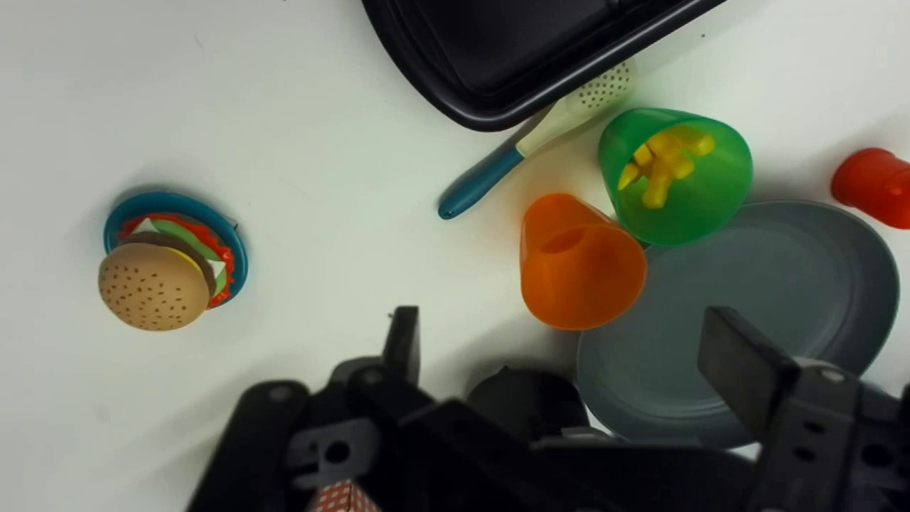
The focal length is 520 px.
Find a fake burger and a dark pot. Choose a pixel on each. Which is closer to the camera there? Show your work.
Fake burger: at (153, 285), depth ≈ 32.4 cm
Dark pot: at (522, 399), depth ≈ 41.9 cm
Compare the depths: 32.4 < 41.9
Closer: fake burger
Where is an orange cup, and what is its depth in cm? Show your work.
Location: (582, 278)
Edges: (583, 202), (583, 330)
Size in pixels = 330 − 202 = 128 px
Physical size ≈ 8.5 cm
Distance from the camera = focal length × physical size / size in pixels = 520 × 8.5 / 128 = 34.5 cm
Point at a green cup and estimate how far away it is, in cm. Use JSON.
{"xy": [712, 192], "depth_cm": 32.4}
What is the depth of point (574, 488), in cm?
7.6
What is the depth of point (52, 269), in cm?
38.9
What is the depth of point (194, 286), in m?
0.336
